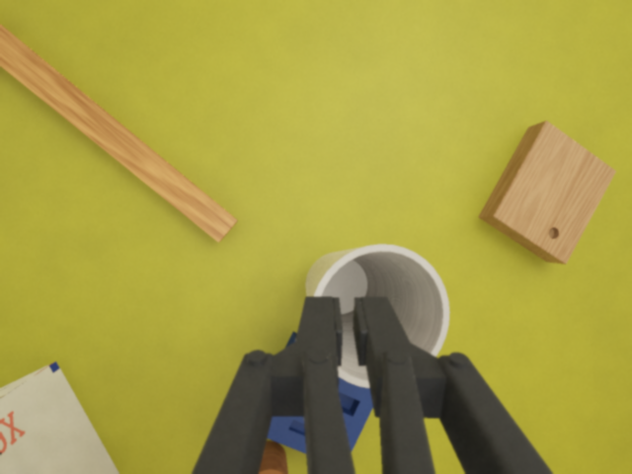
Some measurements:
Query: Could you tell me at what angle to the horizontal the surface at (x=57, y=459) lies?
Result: approximately 90 degrees
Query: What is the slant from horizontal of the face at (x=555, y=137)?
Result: approximately 0 degrees
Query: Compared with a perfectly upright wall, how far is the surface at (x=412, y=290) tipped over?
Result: approximately 6 degrees
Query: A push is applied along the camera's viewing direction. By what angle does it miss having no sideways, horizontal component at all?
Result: approximately 9 degrees
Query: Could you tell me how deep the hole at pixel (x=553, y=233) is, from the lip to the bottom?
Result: approximately 0.005 metres
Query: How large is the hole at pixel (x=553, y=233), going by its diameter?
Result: approximately 0.008 metres
